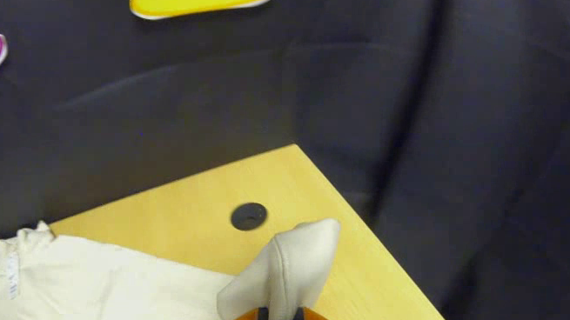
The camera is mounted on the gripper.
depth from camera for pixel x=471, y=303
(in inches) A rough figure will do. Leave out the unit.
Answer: 19
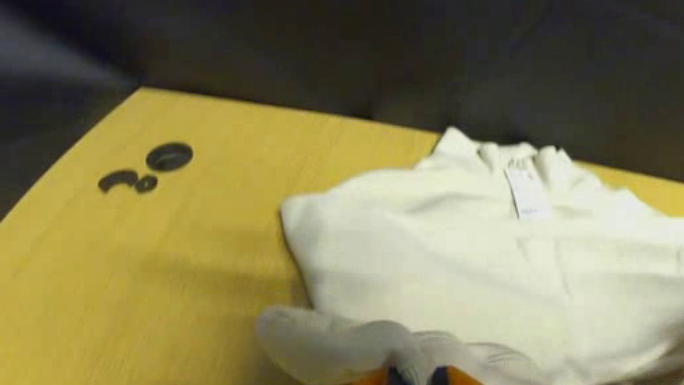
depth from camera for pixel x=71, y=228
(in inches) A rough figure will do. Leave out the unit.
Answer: 14
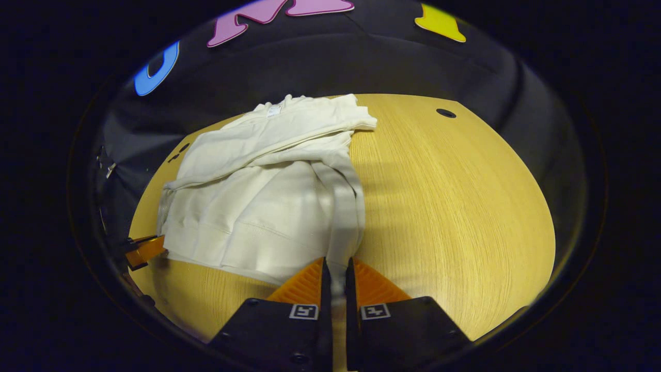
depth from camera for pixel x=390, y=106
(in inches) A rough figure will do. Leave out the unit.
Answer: 14
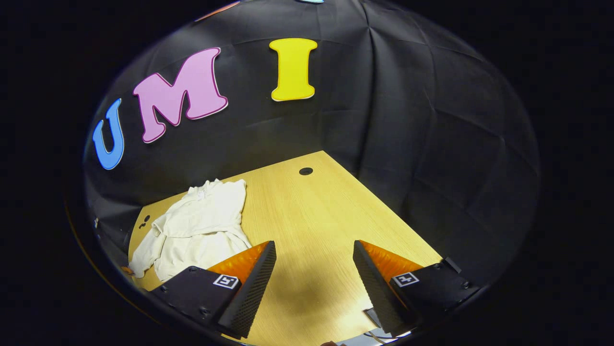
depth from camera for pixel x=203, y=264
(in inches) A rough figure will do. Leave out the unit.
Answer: 10
